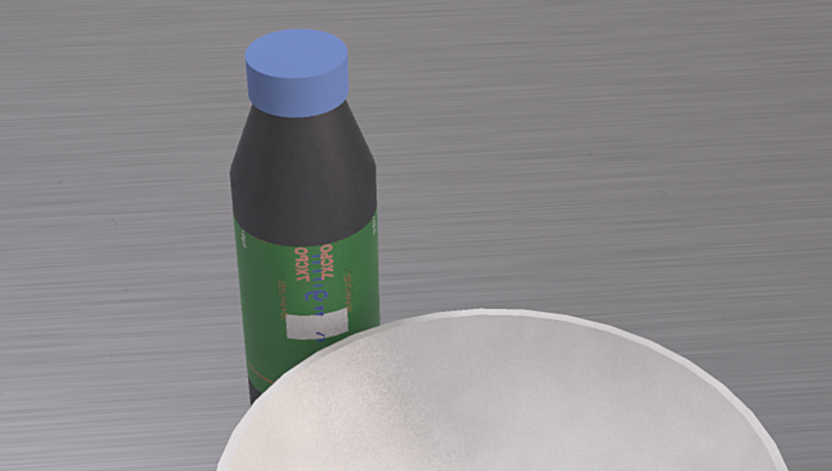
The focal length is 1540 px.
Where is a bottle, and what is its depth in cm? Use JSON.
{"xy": [302, 206], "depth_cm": 45.7}
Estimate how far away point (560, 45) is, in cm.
73.3
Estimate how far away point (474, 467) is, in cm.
49.0
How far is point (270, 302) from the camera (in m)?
0.481
